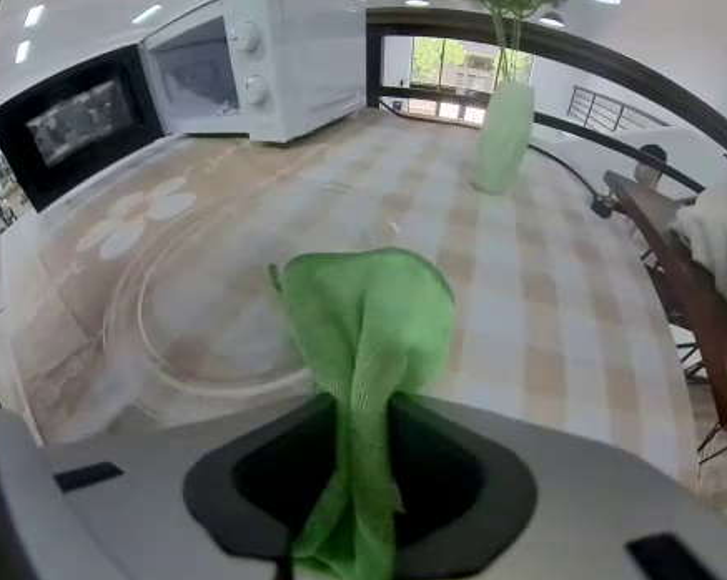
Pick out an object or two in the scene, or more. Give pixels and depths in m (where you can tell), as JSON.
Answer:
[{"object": "vase", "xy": [501, 125], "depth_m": 0.204}, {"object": "green cloth", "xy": [365, 333], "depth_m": 0.110}, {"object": "glass turntable plate", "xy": [213, 308]}]

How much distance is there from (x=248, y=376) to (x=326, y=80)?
459 millimetres

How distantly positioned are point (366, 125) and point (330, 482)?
1.751 feet

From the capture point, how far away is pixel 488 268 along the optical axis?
186 mm

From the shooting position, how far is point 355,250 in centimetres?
19.7

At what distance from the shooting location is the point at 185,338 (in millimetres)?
146

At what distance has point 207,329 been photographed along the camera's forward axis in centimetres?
15.0

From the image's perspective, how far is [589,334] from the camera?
0.471 ft

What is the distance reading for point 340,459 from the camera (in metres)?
0.098

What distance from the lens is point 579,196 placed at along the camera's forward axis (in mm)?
277

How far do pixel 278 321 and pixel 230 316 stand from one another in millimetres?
35

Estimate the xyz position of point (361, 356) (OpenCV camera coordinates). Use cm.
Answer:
(-0.1, 2.9, 10.7)

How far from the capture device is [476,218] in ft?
0.756

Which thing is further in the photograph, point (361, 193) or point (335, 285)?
point (361, 193)

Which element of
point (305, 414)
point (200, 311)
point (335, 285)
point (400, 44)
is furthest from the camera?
point (400, 44)

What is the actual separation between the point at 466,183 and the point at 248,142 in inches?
15.11

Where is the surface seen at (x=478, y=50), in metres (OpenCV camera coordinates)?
(2.456, -5.018, 3.714)

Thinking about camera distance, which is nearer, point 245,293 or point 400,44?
point 245,293
